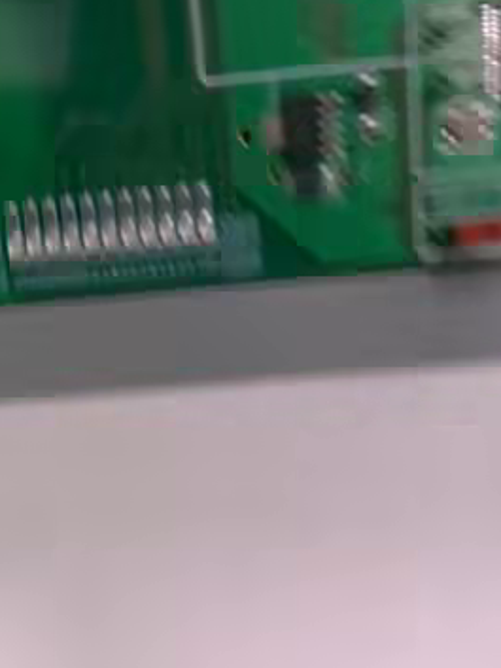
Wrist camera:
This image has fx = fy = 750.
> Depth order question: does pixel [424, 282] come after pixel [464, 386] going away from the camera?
No.
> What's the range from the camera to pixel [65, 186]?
0.079 metres.
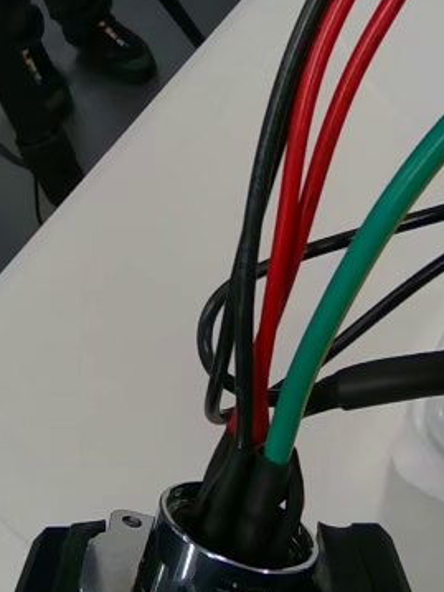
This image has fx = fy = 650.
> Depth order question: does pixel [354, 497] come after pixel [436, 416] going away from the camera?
Yes.
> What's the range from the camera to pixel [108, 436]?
0.367 metres.
